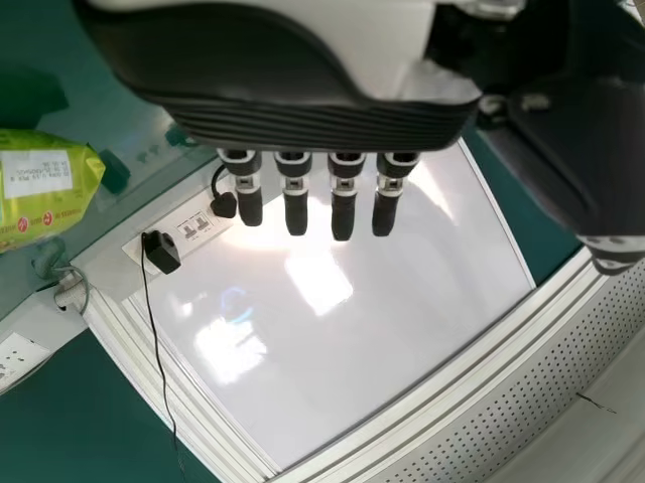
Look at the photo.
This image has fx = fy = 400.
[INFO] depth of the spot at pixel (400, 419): 690 millimetres
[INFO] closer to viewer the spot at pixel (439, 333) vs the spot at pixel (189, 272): The spot at pixel (189, 272)
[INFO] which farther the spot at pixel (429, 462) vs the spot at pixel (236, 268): The spot at pixel (429, 462)
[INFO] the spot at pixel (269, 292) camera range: 613 millimetres
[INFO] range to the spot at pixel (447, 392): 699 millimetres
